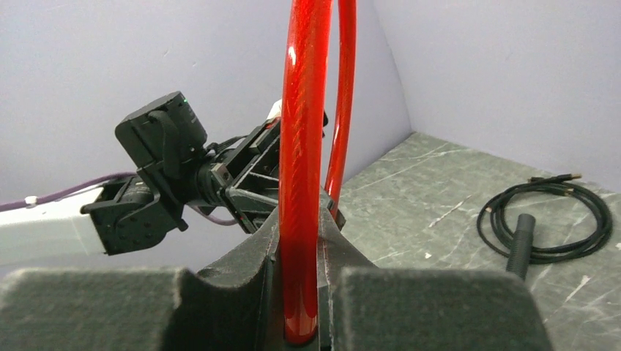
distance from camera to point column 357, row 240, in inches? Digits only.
25.2

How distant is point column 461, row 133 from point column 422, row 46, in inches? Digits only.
8.4

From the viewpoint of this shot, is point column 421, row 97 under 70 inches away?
Yes

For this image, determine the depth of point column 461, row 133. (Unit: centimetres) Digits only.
72.6

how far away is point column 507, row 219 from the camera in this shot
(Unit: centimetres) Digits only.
52.8

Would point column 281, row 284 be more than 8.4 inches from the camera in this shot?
No

